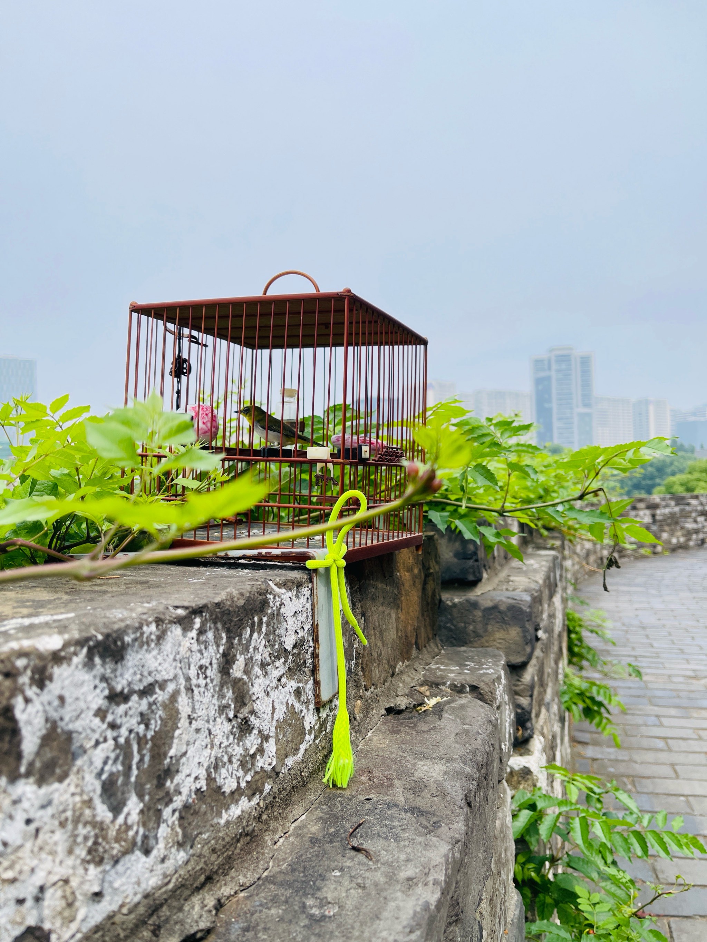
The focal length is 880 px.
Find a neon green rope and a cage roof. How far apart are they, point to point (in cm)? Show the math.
Neon green rope: pixel (340, 601), depth: about 90.2 cm
Cage roof: pixel (286, 320), depth: about 101.4 cm
Gap in the image plane: about 31.5 cm
Depth gap = 101.4 - 90.2 = 11.2 cm
Total distance = sqrt(gap in the image plane^2 + depth gap^2) = sqrt(31.5^2 + 11.2^2) = 33.4 cm
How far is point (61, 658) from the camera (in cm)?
60.1
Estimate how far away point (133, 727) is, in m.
0.641
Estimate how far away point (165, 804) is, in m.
0.660
